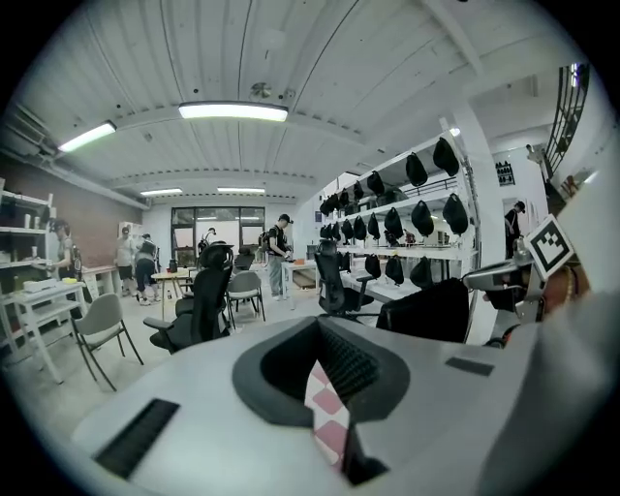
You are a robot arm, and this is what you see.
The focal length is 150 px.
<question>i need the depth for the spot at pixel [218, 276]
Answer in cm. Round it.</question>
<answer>Around 87 centimetres.</answer>
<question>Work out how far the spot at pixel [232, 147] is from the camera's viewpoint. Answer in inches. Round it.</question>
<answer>Somewhere near 85 inches.</answer>
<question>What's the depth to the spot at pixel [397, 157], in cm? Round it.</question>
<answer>108 centimetres or so.</answer>
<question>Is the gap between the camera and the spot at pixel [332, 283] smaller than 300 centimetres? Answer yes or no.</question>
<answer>Yes.</answer>
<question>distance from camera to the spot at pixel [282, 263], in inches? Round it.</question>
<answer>Depth: 105 inches.</answer>
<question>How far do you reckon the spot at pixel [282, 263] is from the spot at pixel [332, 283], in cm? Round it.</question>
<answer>About 135 centimetres, straight-line.</answer>
